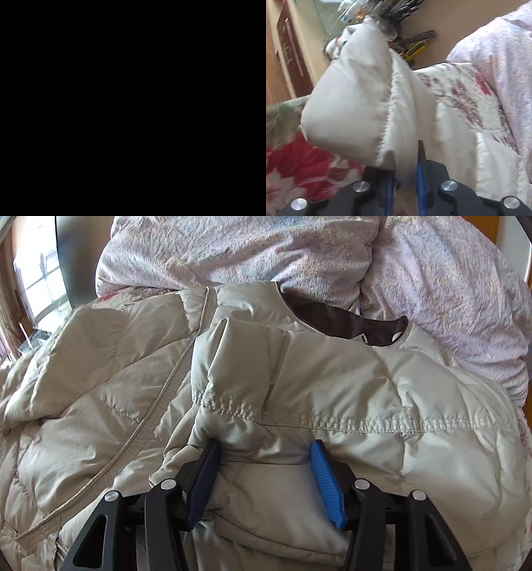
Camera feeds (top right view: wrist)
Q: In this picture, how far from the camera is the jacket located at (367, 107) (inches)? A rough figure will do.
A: 4 inches
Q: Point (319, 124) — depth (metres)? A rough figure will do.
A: 0.09 metres
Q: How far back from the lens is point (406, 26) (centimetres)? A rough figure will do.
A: 81 centimetres
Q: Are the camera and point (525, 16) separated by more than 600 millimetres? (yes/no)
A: No
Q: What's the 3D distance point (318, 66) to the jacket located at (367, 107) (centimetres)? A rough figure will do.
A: 55 centimetres
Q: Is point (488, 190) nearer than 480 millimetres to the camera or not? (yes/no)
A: Yes
